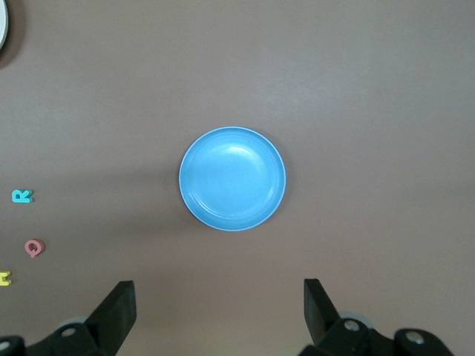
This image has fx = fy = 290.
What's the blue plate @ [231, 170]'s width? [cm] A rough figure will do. 20
